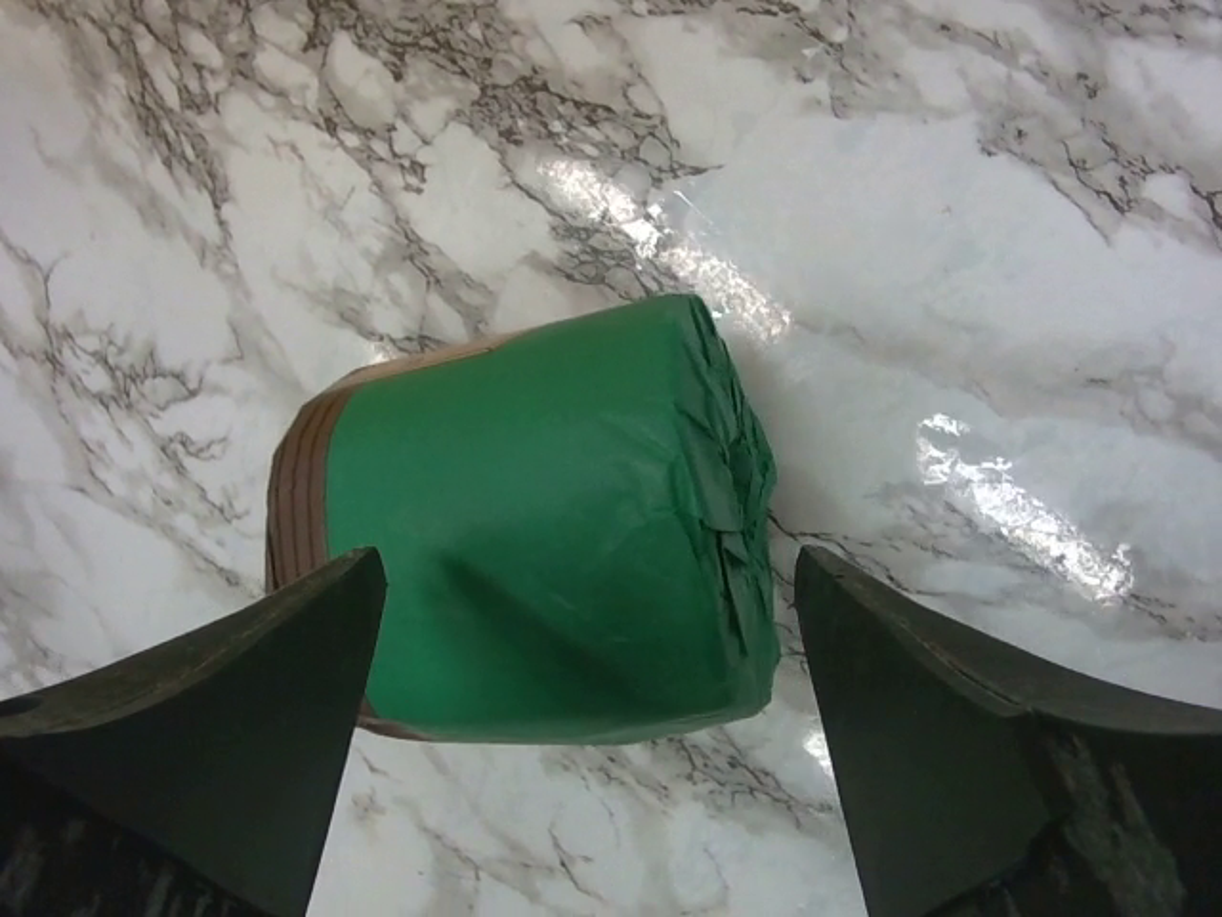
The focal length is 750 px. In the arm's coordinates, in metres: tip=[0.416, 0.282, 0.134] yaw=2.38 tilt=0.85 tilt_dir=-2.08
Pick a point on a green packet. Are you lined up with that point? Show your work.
Green packet: pixel (558, 486)
Spot straight below the gripper: (592, 557)
Error right in the image ≈ -0.007 m
Error up in the image ≈ 0.014 m
Image right, in the arm's axes = (cos(yaw), sin(yaw)) = (cos(2.38), sin(2.38)) = (-0.724, 0.690)
Image up, in the arm's axes = (-sin(yaw), cos(yaw)) = (-0.690, -0.724)
Move = error right · image right + error up · image up = -0.007 · (-0.724, 0.690) + 0.014 · (-0.690, -0.724) = (-0.005, -0.015) m
Target = tip + move = (0.416, 0.282) + (-0.005, -0.015) = (0.411, 0.267) m
Length of the move = √((-0.005)² + (-0.015)²) = 0.016 m
Lined up (within 0.02 m)? 0.016 < 0.02, so yes
